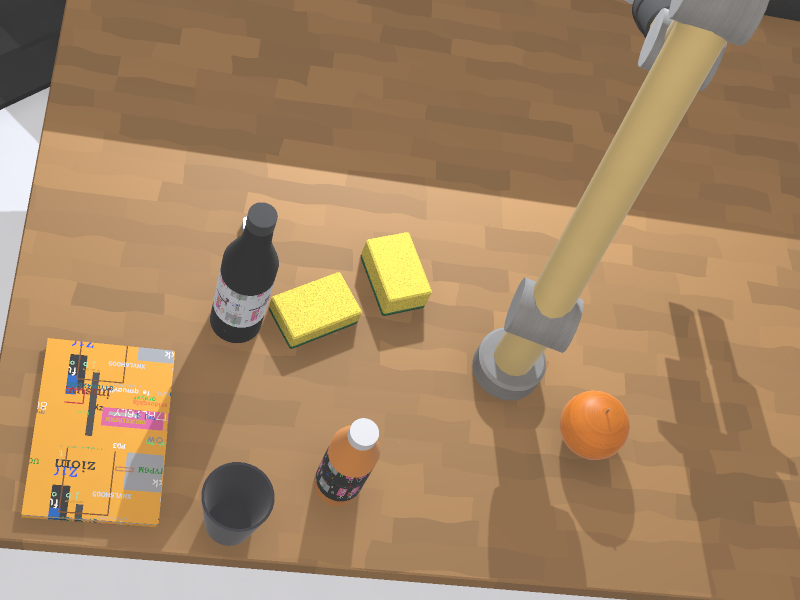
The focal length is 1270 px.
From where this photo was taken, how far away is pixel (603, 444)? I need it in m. 1.43 m from the camera.
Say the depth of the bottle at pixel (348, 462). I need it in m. It's 1.29 m away.
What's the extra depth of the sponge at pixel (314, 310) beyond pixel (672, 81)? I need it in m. 0.31 m.
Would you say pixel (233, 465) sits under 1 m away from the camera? no
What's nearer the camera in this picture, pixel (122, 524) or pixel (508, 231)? Pretty sure it's pixel (122, 524).
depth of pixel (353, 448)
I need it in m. 1.28 m from the camera.
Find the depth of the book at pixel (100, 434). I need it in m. Close to 1.35 m.
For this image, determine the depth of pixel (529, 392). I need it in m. 1.50 m or so.
